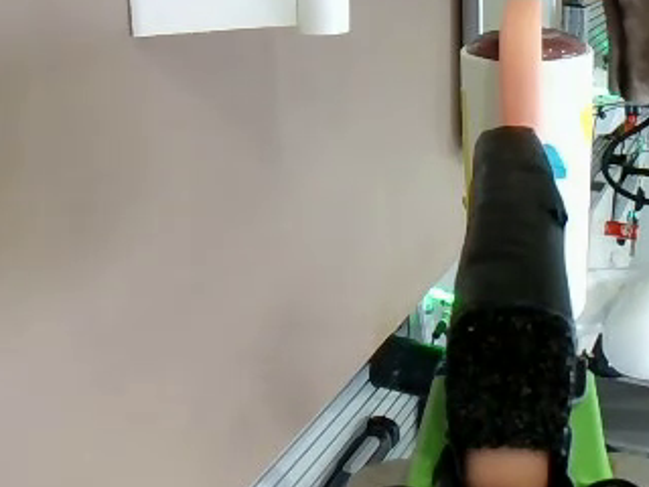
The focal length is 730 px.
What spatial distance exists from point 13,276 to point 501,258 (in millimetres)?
275

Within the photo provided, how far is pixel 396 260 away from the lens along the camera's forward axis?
2.264 ft

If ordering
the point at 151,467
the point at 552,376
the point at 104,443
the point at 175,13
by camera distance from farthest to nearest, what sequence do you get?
the point at 151,467
the point at 104,443
the point at 175,13
the point at 552,376

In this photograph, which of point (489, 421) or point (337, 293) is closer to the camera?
point (489, 421)

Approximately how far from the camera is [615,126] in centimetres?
216.6

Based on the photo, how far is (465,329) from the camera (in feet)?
0.349

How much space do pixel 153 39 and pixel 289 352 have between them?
0.265 metres

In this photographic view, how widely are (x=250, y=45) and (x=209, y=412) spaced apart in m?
0.237

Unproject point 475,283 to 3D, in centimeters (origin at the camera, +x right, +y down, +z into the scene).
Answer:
(2.3, 0.6, 11.2)

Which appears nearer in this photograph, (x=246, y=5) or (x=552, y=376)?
(x=552, y=376)

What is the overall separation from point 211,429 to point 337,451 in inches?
20.29

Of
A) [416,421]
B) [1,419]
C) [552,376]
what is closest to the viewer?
[552,376]

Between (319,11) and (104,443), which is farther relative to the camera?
(104,443)

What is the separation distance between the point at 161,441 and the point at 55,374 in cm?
10.2

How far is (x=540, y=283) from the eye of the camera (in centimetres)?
11.0

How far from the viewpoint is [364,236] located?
2.057 ft

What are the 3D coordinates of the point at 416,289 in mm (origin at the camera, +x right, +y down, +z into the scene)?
(94, 47, 748)

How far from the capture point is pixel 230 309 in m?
0.479

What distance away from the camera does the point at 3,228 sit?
1.038 ft

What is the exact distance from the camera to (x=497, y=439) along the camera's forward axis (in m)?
0.104

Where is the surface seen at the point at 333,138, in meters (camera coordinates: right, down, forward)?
(0.006, -0.079, 0.556)

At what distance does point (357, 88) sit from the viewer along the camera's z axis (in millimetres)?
574

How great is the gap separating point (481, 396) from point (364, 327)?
55.6cm
